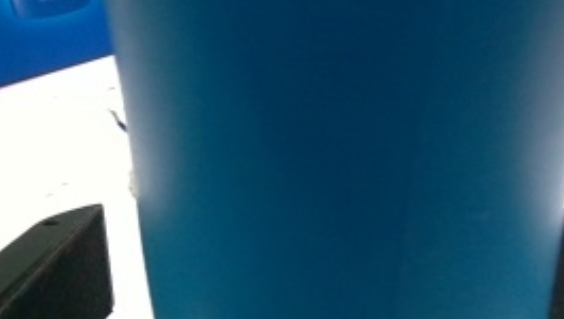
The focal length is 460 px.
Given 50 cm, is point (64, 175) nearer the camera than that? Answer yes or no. Yes.
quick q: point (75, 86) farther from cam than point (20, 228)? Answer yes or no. Yes.
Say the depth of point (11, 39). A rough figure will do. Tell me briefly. Around 38 cm.
